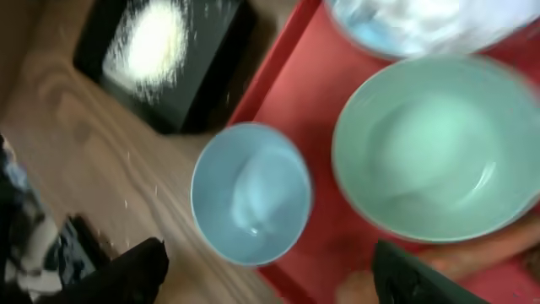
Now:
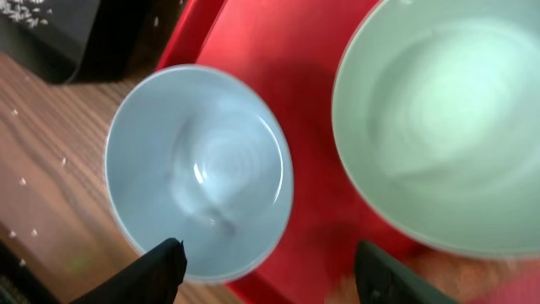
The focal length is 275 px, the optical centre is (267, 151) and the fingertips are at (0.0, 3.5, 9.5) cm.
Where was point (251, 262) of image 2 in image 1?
[274, 257]
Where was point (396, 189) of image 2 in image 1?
[391, 206]
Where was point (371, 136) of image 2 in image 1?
[368, 169]
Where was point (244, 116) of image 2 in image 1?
[282, 157]
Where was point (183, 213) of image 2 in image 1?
[237, 226]
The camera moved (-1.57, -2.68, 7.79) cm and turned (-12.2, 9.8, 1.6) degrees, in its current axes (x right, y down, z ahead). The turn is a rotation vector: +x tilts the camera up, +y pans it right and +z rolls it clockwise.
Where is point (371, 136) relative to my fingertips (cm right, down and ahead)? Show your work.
Match in image 1: (368, 169)
Lens distortion: small
With the camera's turn undone = (368, 169) rotated by (12.2, -9.8, -1.6) degrees = (317, 108)
Shift in x = 317 - 371 = -54 px
Pixels from centre = 317 - 267 = 50 px
Depth = (focal length * move right - pixels from centre * move ahead) / shift = (275 * (-1.57) - 50 * 7.79) / (-54) = (-431.75 - 389.5) / (-54) = -821.25 / (-54) = 15.2 cm
Right of the camera = (x - centre x) * depth / focal length = (371 - 267) * 15.2 / 275 = 5.7 cm
Down from the camera = (y - centre y) * depth / focal length = (136 - 151) * 15.2 / 275 = -0.8 cm
Offset = (right, down, depth) - fingertips = (5.7, -0.8, 15.2) - (0.0, 3.5, 9.5) = (5.7, -4.3, 5.7) cm
Between the fingers? no
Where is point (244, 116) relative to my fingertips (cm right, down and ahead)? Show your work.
Match in image 1: (282, 157)
Lens distortion: small
With the camera's turn undone = (282, 157) rotated by (12.2, -9.8, -1.6) degrees = (234, 98)
Shift in y = 98 - 116 = -18 px
Pixels from centre = 98 - 151 = -53 px
Depth = (focal length * move down - pixels from centre * move ahead) / shift = (275 * (-2.68) - (-53) * 7.79) / (-18) = (-737 - (-412.87)) / (-18) = -324.13 / (-18) = 18.0 cm
Right of the camera = (x - centre x) * depth / focal length = (244 - 267) * 18.0 / 275 = -1.5 cm
Down from the camera = (y - centre y) * depth / focal length = (116 - 151) * 18.0 / 275 = -2.3 cm
Offset = (right, down, depth) - fingertips = (-1.5, -2.3, 18.0) - (0.0, 3.5, 9.5) = (-1.5, -5.8, 8.5) cm
Between the fingers? no
